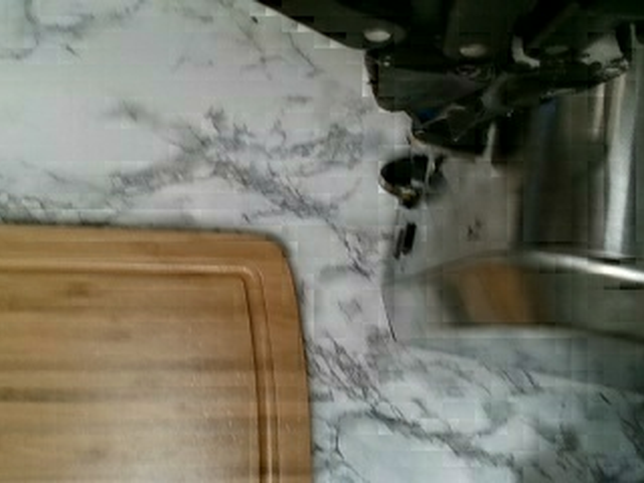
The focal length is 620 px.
> What is the distance between the camera and point (594, 314)? A rough figure will do. Write numbers in words.
One hundred seventy-nine millimetres.
> Am I right that point (612, 260) is closer to the camera than point (608, 391), or not? (Y/N)
Y.
> Give the depth of point (369, 314) relative to the camera. A rough figure will do. Write numbers in words.
Three hundred forty-nine millimetres.
> How much distance lies between point (612, 260) and point (608, 391), point to point? A rough figure will do. Write numbers in words.
Two hundred nineteen millimetres.
> Along the viewing direction, how far away is point (353, 371)? A rough figure will do. Write numbers in words.
Three hundred forty-three millimetres.
> Depth to point (111, 194), please. A rough figure will do. Write numbers in words.
Three hundred forty millimetres.
